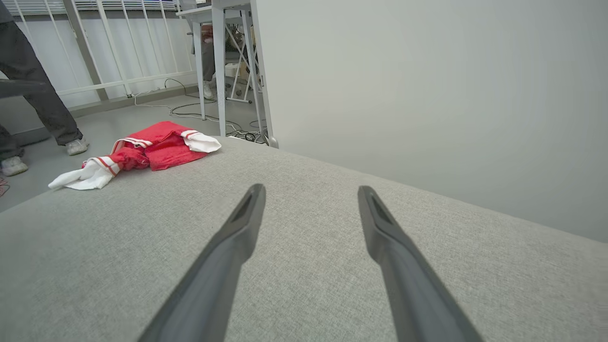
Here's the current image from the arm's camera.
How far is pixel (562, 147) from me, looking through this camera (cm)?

35.6 centimeters from the camera.

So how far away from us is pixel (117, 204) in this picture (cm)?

Looks like 32.2 centimeters.

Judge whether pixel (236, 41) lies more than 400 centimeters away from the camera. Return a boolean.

False

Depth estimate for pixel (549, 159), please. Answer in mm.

It's roughly 373 millimeters from the lens.

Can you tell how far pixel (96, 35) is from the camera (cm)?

It's roughly 219.3 centimeters from the lens.

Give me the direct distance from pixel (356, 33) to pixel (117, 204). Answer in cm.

Close to 54.5 centimeters.

